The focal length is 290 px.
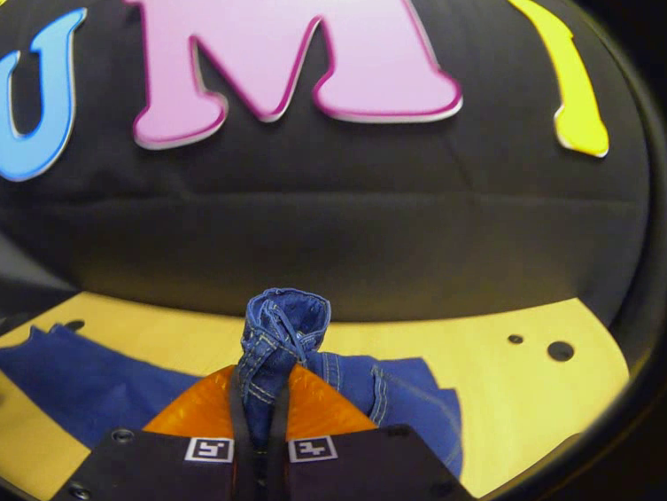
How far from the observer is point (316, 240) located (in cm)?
36.8

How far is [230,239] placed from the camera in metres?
0.363

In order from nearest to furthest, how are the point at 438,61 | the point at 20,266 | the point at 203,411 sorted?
the point at 203,411 → the point at 438,61 → the point at 20,266

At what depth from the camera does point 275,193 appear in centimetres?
32.7

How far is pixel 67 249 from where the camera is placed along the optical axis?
0.365 meters

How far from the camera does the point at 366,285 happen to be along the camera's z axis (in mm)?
432

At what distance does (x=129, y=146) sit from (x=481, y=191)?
1.542 feet

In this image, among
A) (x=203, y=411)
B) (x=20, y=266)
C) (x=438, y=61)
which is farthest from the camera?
(x=20, y=266)

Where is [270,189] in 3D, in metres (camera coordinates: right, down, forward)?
(-0.073, -0.082, 0.324)

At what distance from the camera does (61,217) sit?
12.71 inches

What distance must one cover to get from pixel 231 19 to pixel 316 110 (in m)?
0.177

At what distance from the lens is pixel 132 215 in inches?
13.03

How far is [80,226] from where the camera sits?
33.7 cm

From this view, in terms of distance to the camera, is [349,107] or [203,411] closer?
[203,411]

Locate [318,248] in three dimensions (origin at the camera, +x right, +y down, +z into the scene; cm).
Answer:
(-2.0, -0.3, 37.6)

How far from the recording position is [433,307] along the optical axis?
0.486 metres

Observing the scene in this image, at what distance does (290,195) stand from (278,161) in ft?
0.157

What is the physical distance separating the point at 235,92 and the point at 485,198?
34.8 centimetres

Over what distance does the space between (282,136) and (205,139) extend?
9.3 centimetres

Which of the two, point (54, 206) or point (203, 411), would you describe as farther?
point (54, 206)

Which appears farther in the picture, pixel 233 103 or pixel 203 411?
pixel 233 103

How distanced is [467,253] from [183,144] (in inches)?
16.90

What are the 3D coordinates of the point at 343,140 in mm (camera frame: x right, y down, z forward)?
(17, -138, 300)
